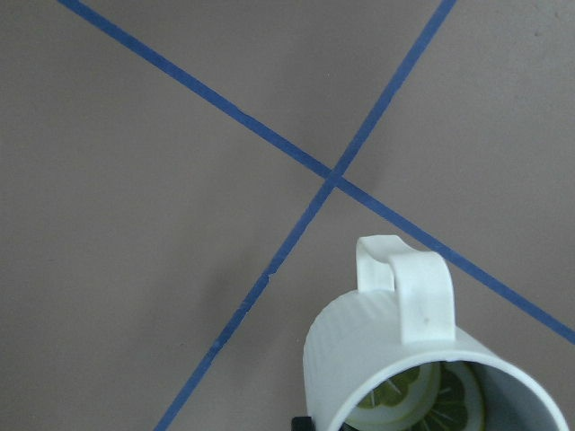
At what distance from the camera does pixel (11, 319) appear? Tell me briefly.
Pixel (11, 319) sits about 15.1 inches away.

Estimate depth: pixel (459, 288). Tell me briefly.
It's roughly 14.5 inches from the lens.

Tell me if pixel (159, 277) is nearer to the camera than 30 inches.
Yep.

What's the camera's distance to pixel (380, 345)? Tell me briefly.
5.8 inches.

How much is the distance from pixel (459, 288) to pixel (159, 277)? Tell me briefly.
Approximately 10.5 inches.

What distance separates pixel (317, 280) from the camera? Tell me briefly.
I'd estimate 14.6 inches.

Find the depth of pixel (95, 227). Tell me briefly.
It's 14.5 inches away.

